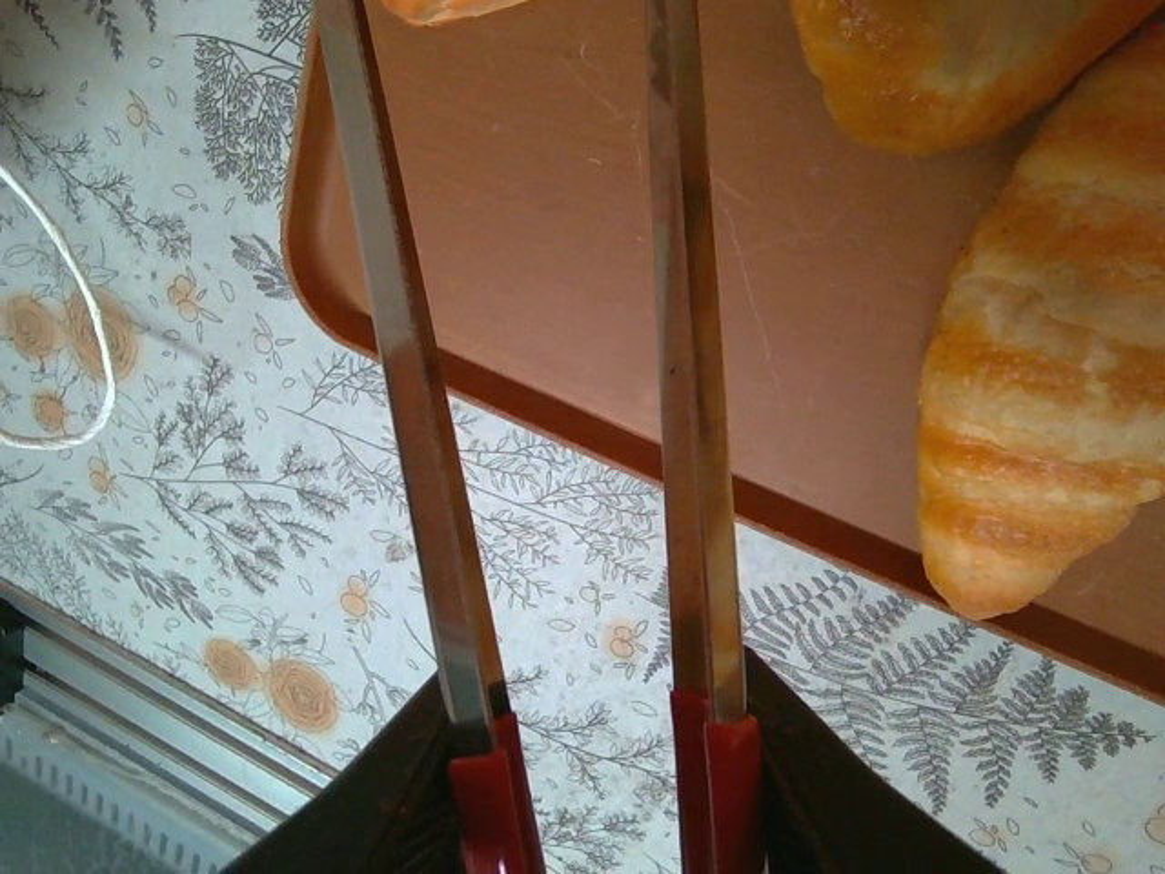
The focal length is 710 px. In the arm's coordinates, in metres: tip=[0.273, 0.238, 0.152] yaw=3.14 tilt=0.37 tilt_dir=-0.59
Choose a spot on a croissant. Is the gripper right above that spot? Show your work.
Croissant: at (1038, 419)
Going straight down, the gripper lands at: (600, 681)
Offset right in the image ≈ 0.072 m
Offset up in the image ≈ 0.019 m
Image right, in the arm's axes = (cos(yaw), sin(yaw)) = (cos(3.14), sin(3.14)) = (-1.000, 0.002)
Image up, in the arm's axes = (-sin(yaw), cos(yaw)) = (-0.002, -1.000)
Move = offset right · image right + offset up · image up = 0.072 · (-1.000, 0.002) + 0.019 · (-0.002, -1.000) = (-0.072, -0.019) m
New position = tip + move = (0.273, 0.238) + (-0.072, -0.019) = (0.201, 0.219) m
Distance to move = √((-0.072)² + (-0.019)²) = 0.074 m
Lined up (within 0.02 m)? 0.074 ≥ 0.02, so no
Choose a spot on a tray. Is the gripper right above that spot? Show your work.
Tray: at (547, 219)
Going straight down, the gripper lands at: (600, 681)
Offset right in the image ≈ -0.058 m
Offset up in the image ≈ 0.066 m
Image right, in the arm's axes = (cos(yaw), sin(yaw)) = (cos(3.14), sin(3.14)) = (-1.000, 0.002)
Image up, in the arm's axes = (-sin(yaw), cos(yaw)) = (-0.002, -1.000)
Move = offset right · image right + offset up · image up = -0.058 · (-1.000, 0.002) + 0.066 · (-0.002, -1.000) = (0.058, -0.066) m
New position = tip + move = (0.273, 0.238) + (0.058, -0.066) = (0.331, 0.172) m
Distance to move = √(0.058² + (-0.066)²) = 0.088 m
Lined up (within 0.02 m)? 0.088 ≥ 0.02, so no
